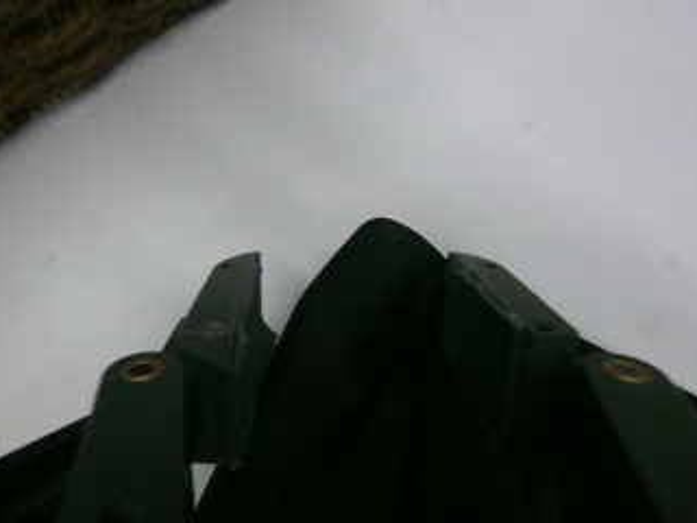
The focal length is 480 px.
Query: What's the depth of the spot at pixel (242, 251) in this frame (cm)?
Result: 12.1 centimetres.
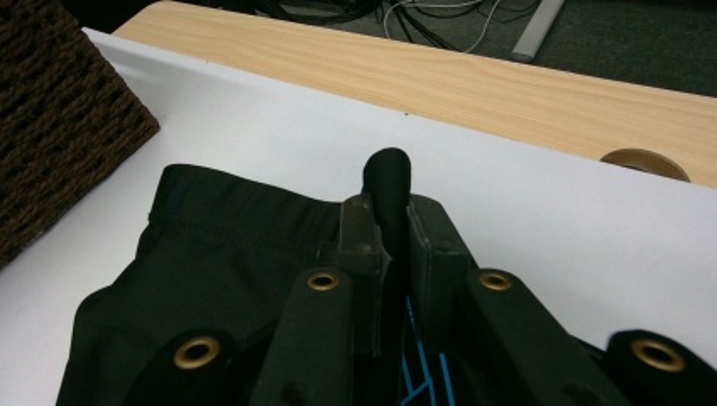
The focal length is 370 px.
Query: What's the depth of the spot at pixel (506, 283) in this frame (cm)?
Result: 7.1 centimetres.
